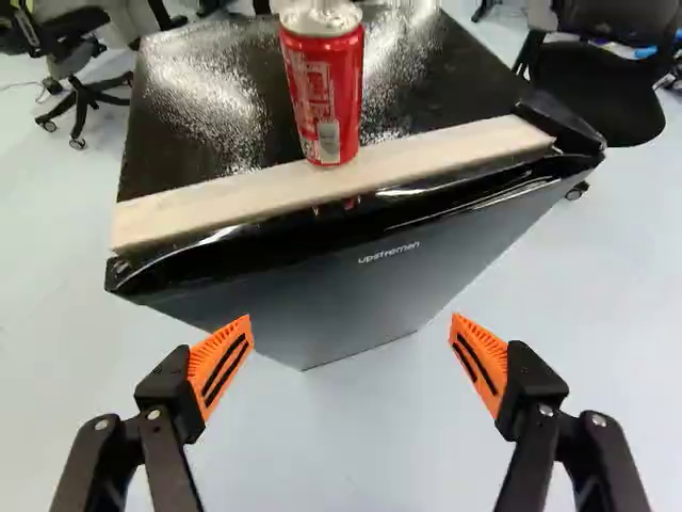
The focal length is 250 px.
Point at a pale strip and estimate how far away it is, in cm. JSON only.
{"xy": [288, 187], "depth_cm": 22.8}
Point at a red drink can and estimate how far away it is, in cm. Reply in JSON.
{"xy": [321, 37], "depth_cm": 15.3}
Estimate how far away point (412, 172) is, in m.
0.239
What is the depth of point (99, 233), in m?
1.163
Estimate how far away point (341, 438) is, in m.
0.805
